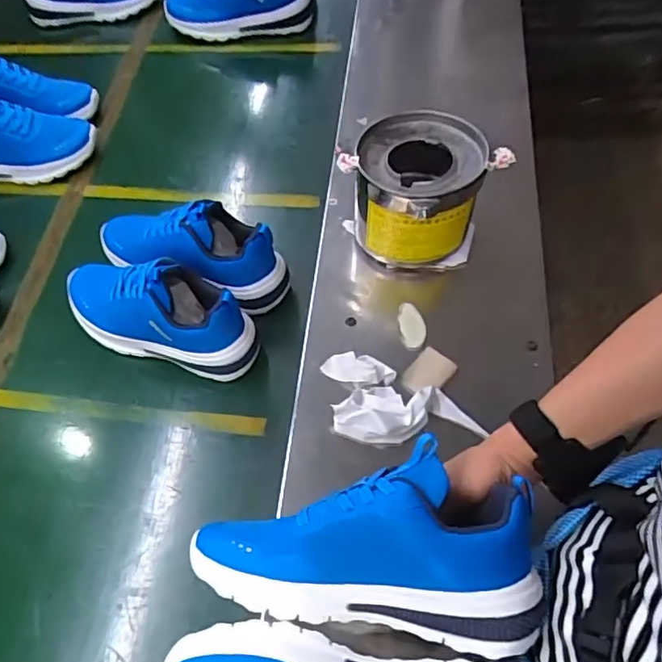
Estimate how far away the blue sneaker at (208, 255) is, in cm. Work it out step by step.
Opposite edges: (105, 223), (288, 290)
True span parallel to the image plane ≈ 23.6 cm
Span in the image = sqrt((288 - 105)^2 + (290 - 223)^2) = 195 px
Focal length ≈ 560 px
Depth = focal length * true span / span in the image = 560 * 23.6 / 195 = 67.8 cm
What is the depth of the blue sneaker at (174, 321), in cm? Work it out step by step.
Opposite edges: (66, 285), (258, 340)
True span parallel to the image plane ≈ 22.9 cm
Span in the image = sqrt((258 - 66)^2 + (340 - 285)^2) = 200 px
Depth = focal length * true span / span in the image = 560 * 22.9 / 200 = 64.1 cm
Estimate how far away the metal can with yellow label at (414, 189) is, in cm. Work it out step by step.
Opposite edges: (420, 110), (420, 269)
True span parallel to the image plane ≈ 18.8 cm
Span in the image = 269 - 110 = 159 px
Depth = focal length * true span / span in the image = 560 * 18.8 / 159 = 66.2 cm
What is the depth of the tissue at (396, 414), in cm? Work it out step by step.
Opposite edges: (334, 432), (473, 419)
True span parallel to the image plane ≈ 14.7 cm
Span in the image = sqrt((473 - 334)^2 + (432 - 419)^2) = 140 px
Depth = focal length * true span / span in the image = 560 * 14.7 / 140 = 58.8 cm
